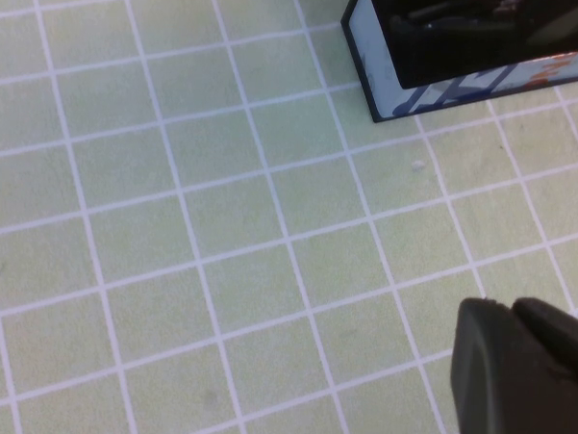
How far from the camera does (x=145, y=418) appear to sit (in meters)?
0.268

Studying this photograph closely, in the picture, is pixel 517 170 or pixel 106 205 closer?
pixel 106 205

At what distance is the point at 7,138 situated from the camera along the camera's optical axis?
11.58 inches

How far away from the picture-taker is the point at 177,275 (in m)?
0.288

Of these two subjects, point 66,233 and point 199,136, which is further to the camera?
point 199,136

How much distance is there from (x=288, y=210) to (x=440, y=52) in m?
0.116

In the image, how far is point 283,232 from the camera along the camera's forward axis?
0.304m

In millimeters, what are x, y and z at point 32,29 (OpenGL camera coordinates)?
(-137, 101, -313)

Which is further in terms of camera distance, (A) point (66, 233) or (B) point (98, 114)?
(B) point (98, 114)

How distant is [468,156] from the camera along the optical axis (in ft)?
1.103

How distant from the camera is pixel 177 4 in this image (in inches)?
13.07

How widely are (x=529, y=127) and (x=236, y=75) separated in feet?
0.576

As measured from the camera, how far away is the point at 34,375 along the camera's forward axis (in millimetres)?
265

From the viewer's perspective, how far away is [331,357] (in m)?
0.290

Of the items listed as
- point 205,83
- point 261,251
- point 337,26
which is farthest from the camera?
point 337,26

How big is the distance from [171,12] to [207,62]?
0.117 feet

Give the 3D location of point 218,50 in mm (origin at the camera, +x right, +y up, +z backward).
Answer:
(-39, 94, -328)

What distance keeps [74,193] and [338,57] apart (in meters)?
0.166

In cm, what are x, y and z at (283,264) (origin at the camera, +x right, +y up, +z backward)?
(-0.3, -2.4, -29.9)

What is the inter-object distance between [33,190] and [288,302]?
13.9cm

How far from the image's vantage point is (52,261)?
0.280 metres

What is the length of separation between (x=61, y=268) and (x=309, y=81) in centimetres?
16.7

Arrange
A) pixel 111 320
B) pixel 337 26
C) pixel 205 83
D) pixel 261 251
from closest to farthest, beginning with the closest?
pixel 111 320 < pixel 261 251 < pixel 205 83 < pixel 337 26
